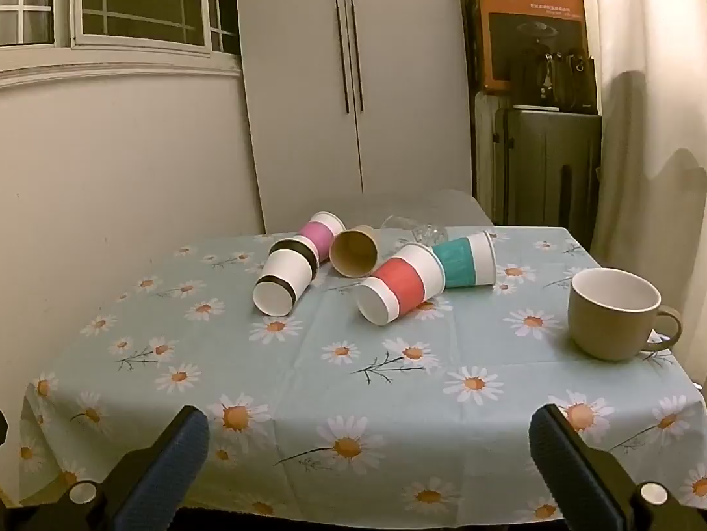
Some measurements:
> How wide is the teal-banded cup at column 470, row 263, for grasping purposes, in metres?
0.067 metres
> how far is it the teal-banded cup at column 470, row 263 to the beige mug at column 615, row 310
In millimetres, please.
205 millimetres
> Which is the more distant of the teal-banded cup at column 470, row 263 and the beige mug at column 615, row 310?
the teal-banded cup
